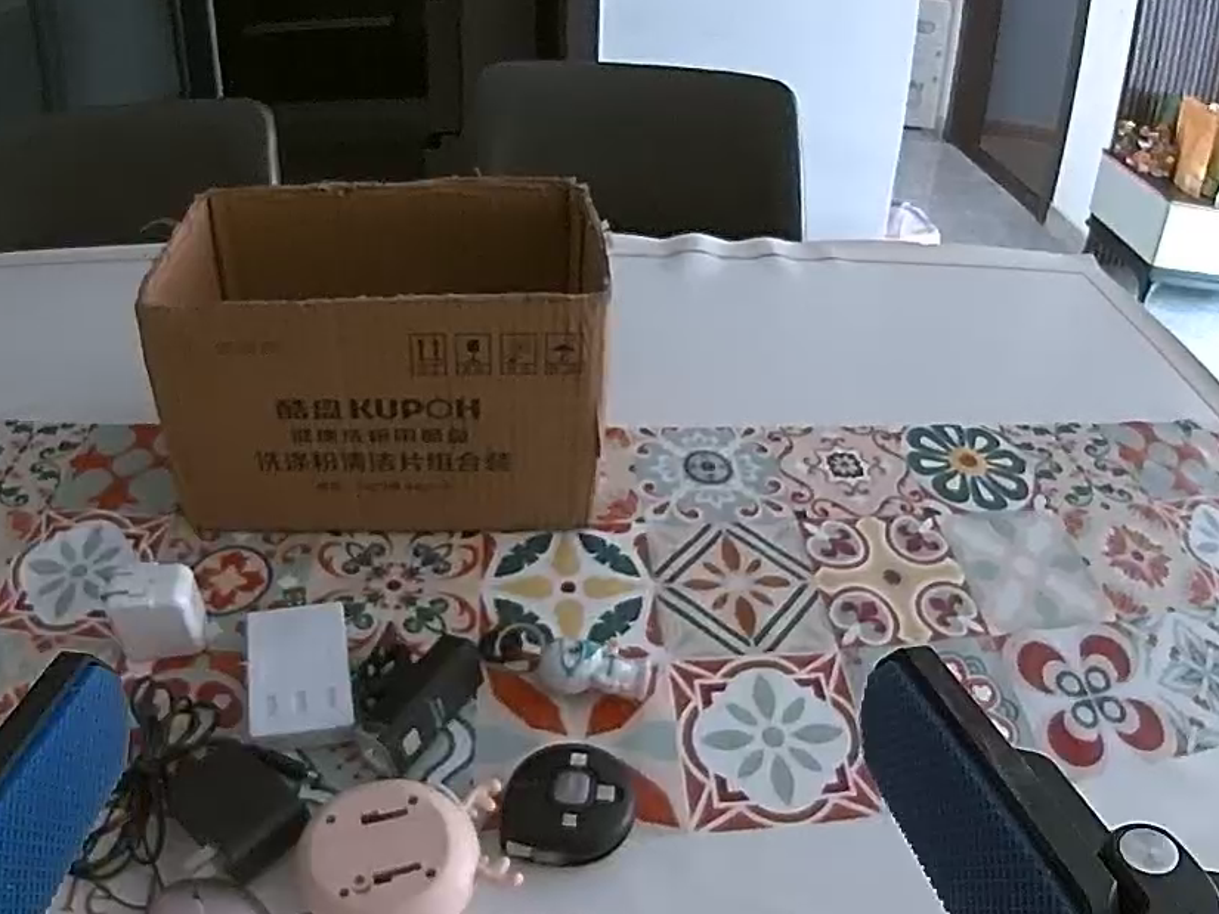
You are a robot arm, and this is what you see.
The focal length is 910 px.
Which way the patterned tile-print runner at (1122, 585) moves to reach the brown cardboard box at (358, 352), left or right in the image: left.
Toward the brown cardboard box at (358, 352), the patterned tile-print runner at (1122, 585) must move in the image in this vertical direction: up.
